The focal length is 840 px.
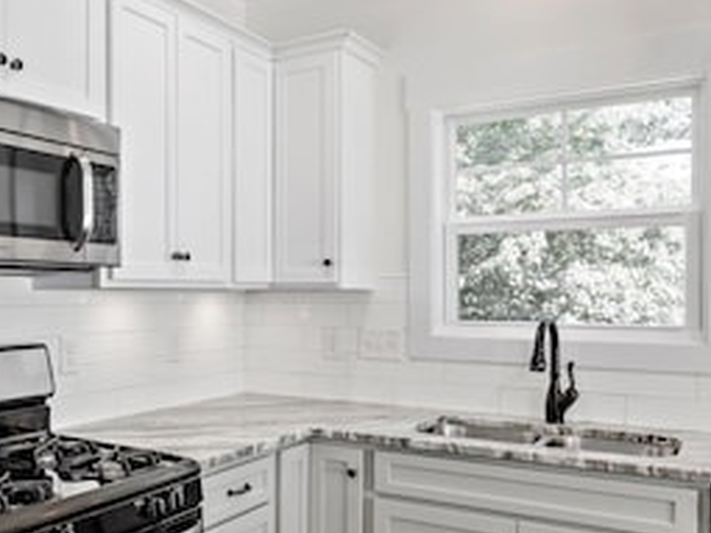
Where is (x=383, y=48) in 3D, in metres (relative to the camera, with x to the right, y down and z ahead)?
(0.09, -0.87, 3.53)

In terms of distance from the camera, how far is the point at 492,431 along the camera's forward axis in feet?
9.97

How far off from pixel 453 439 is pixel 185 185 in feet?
3.89

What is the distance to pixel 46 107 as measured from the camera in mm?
2149

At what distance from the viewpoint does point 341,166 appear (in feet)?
10.7

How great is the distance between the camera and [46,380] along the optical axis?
250 centimetres

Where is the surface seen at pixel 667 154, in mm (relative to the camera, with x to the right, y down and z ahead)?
(1025, -375, 3187)

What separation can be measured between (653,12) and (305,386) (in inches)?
73.0

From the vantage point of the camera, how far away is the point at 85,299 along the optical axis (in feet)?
9.11

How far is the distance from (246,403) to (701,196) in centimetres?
176

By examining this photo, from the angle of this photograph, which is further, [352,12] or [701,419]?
[352,12]

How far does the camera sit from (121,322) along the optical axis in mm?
2956

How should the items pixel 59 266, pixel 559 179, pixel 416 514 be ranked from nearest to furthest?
pixel 59 266, pixel 416 514, pixel 559 179

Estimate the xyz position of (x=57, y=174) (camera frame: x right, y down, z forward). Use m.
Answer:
(-0.79, -0.25, 2.14)

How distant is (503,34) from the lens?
3.32 meters

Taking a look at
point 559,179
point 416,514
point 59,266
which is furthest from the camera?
point 559,179

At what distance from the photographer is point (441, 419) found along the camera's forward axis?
10.4 feet

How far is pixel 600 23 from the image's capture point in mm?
3195

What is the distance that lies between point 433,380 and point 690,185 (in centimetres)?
110

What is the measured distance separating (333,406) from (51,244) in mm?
1624

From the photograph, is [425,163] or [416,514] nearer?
[416,514]

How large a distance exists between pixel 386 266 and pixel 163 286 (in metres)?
1.10

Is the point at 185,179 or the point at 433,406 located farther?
the point at 433,406
